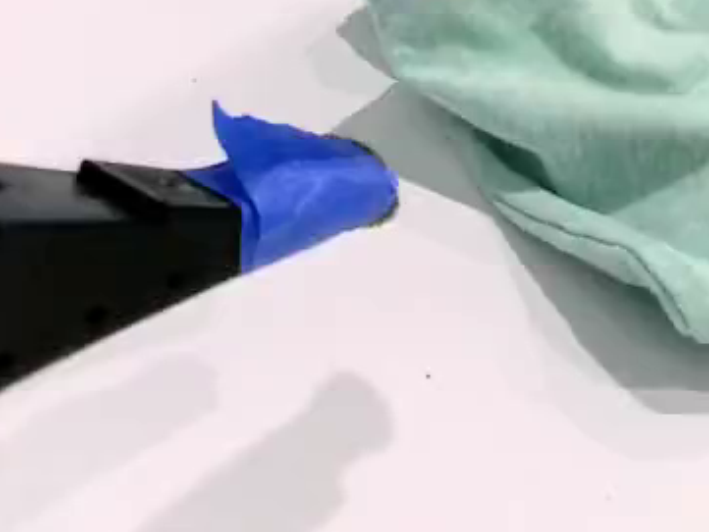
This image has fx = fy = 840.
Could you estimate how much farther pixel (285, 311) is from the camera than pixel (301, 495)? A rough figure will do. 3 centimetres
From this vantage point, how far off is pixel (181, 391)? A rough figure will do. 17 centimetres
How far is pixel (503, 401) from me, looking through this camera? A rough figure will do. 16 centimetres
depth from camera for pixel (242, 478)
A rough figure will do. 15 centimetres
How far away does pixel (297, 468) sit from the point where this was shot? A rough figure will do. 15 centimetres
